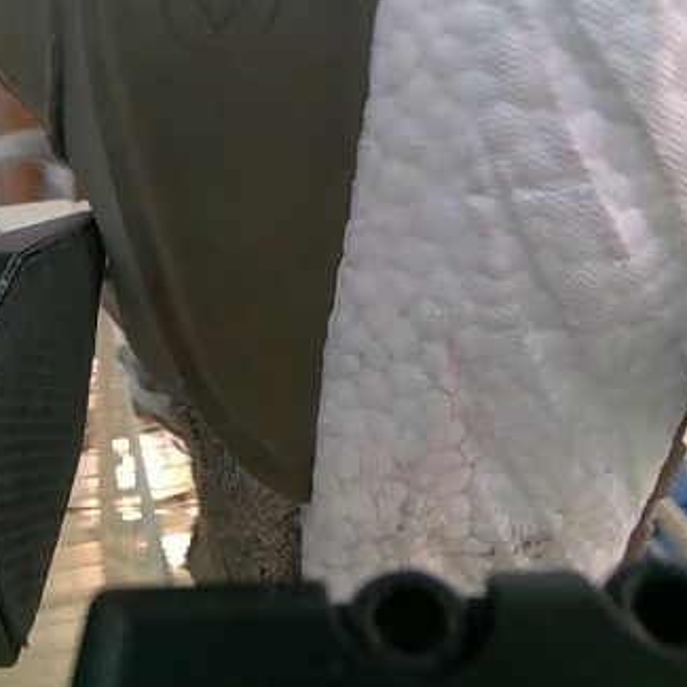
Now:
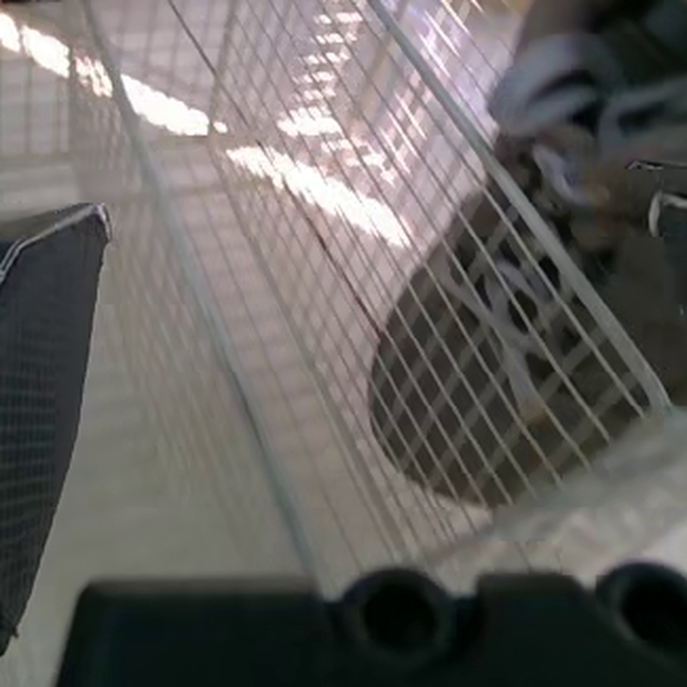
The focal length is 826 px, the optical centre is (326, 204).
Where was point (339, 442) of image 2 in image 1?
out of view
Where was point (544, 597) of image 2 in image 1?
on the gripper
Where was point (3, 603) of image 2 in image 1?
on the gripper
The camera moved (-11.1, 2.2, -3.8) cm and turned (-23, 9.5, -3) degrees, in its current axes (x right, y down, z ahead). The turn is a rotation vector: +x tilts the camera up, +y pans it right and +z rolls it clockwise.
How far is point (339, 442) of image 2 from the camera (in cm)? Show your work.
In image 1: out of view, so can't triangulate
Estimated depth ≈ 35.1 cm
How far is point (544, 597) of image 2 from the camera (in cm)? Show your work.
In image 1: it moves with the camera, so can't triangulate
Estimated depth ≈ 5.2 cm
